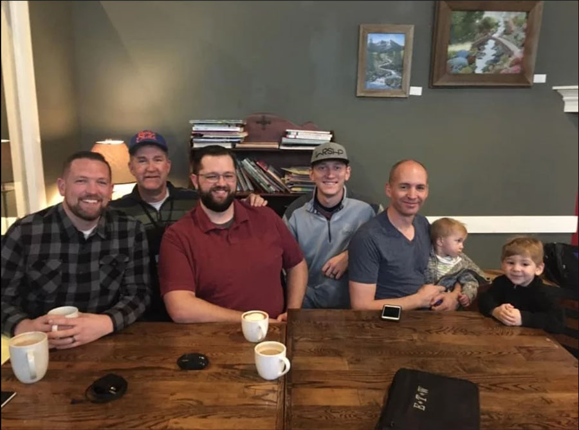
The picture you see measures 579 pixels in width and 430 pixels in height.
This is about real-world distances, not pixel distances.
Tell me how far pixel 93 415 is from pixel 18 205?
1.84 metres

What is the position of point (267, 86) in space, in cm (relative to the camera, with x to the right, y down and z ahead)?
(-14, -86, 312)

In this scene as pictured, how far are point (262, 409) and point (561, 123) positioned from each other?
3161 mm

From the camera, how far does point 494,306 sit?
1525 mm

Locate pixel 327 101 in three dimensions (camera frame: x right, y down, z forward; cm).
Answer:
(25, -77, 316)

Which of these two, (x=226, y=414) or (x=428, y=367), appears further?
(x=428, y=367)

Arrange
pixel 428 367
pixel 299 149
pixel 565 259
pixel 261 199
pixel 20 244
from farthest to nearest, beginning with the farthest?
pixel 299 149
pixel 261 199
pixel 565 259
pixel 20 244
pixel 428 367

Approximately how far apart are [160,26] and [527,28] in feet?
7.85

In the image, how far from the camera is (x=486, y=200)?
131 inches

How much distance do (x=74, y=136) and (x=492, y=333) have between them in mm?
2736

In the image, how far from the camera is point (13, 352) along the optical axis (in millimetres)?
1068

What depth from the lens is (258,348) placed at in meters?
1.15

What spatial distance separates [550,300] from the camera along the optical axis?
4.83 feet

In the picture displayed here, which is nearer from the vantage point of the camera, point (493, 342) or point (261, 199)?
point (493, 342)

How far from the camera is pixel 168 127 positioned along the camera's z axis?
3.13 m

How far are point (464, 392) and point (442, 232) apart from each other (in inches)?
38.2

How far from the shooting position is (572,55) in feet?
10.3

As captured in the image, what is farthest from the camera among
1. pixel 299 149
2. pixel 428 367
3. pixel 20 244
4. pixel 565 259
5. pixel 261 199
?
pixel 299 149

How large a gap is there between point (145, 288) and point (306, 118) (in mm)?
1936

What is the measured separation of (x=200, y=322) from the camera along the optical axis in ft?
4.97

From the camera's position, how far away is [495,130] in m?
3.24

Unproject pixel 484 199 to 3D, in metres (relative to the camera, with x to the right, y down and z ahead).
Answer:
(1.39, -0.11, 3.33)
